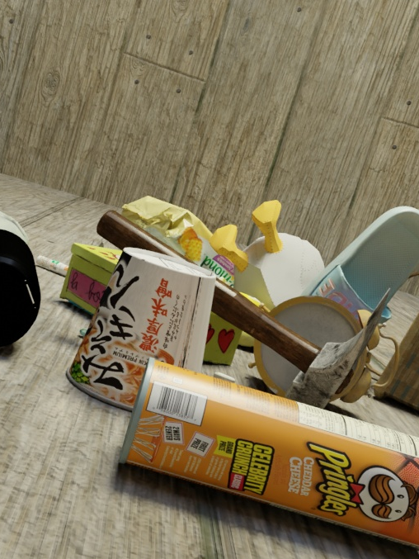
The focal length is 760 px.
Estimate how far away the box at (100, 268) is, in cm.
92.5
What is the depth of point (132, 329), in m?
0.617
